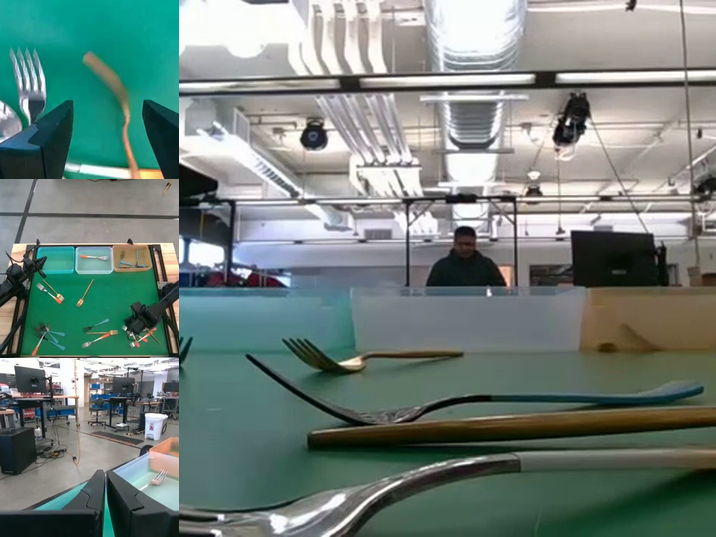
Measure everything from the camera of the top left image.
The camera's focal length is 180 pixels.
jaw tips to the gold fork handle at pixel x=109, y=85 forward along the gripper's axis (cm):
3
